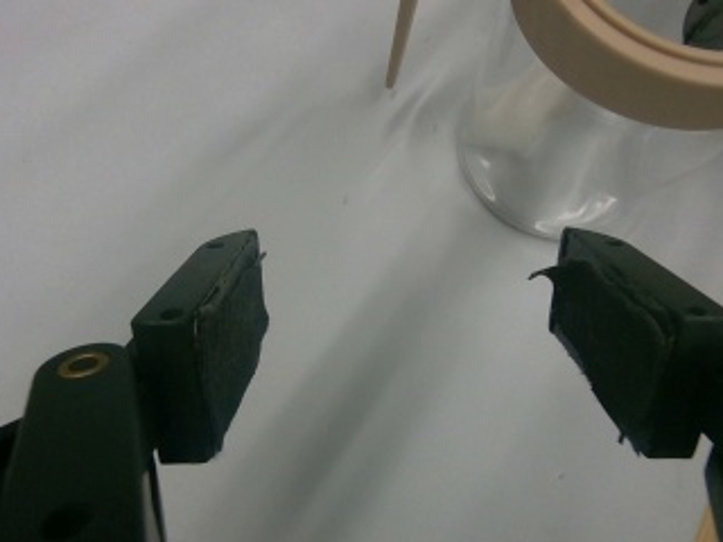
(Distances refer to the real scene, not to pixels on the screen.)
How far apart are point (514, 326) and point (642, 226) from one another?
75mm

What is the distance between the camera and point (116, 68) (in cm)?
19.1

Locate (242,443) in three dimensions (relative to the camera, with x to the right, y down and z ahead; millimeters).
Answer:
(-36, 53, 152)

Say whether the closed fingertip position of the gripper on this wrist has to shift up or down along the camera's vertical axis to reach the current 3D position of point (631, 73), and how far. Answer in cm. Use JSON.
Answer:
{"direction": "up", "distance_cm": 3.8}

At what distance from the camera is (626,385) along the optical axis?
0.078 metres

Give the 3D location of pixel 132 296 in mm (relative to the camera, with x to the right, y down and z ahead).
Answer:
(-75, 9, 163)

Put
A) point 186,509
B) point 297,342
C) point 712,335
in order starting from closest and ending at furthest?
point 712,335 → point 186,509 → point 297,342

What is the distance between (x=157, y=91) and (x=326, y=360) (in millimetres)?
122

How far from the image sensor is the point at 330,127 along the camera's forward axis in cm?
19.5

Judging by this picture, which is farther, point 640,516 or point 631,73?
point 640,516

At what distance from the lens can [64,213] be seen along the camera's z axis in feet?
0.556

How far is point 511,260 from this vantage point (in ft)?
0.610

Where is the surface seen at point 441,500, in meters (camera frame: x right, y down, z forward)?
(0.025, 0.072, 0.153)

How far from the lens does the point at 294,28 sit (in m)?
0.209

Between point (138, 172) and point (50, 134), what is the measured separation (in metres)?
0.035

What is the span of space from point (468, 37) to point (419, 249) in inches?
4.29

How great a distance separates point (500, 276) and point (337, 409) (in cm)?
7.7

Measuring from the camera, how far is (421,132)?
20.0 centimetres

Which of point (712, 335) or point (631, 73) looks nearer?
point (712, 335)

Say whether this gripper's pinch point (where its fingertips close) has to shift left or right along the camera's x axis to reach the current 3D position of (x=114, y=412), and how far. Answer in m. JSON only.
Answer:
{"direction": "left", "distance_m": 0.038}

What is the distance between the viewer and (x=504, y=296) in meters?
0.180

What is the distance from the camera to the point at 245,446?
0.152m

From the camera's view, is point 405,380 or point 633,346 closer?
point 633,346

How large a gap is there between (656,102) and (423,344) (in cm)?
10.0

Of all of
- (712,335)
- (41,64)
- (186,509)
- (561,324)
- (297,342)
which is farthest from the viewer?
(41,64)

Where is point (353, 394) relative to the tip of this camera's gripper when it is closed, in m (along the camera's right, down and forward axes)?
(-0.010, 0.045, 0.054)

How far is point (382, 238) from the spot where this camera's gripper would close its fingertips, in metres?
0.075
